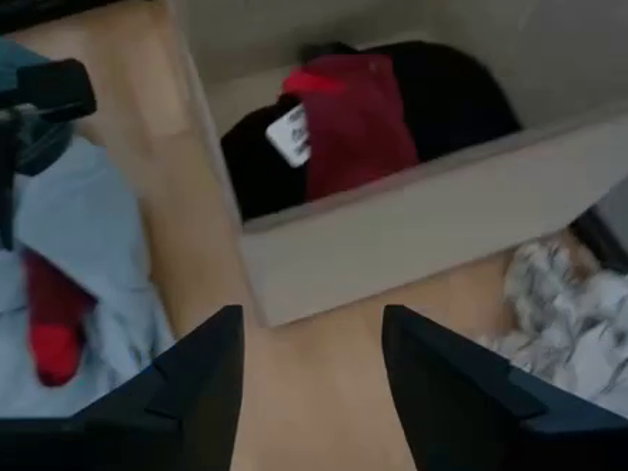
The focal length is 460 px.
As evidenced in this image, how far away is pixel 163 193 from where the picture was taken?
1.487 ft

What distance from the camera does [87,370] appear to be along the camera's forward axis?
0.326 meters

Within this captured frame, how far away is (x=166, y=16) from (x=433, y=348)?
604mm

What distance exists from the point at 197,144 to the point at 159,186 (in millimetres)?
62

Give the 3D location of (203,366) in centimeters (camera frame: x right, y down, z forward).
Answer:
(-1.7, 2.1, 7.1)

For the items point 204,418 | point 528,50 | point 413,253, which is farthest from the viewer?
point 528,50

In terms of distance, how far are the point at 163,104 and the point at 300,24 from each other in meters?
0.171

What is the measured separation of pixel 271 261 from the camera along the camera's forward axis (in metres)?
0.246

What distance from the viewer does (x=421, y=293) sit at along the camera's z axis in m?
0.422

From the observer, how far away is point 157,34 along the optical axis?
0.551 metres

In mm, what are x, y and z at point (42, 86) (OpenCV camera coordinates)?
(-160, -88, 257)

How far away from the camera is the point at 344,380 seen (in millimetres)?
384

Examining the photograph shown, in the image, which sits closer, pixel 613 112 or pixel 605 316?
pixel 613 112

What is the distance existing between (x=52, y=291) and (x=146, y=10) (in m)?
0.415

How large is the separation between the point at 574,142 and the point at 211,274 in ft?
0.964

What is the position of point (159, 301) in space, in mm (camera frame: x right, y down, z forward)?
(-129, 55, 372)

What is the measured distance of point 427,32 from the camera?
0.509 meters

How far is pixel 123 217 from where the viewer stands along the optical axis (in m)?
0.372

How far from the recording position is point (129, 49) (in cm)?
54.0

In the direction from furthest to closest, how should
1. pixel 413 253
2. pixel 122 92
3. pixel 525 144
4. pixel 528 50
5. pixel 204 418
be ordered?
pixel 122 92 → pixel 528 50 → pixel 413 253 → pixel 525 144 → pixel 204 418

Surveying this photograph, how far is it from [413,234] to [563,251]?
201 millimetres

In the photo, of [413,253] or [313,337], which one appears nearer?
[413,253]

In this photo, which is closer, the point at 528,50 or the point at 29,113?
the point at 29,113
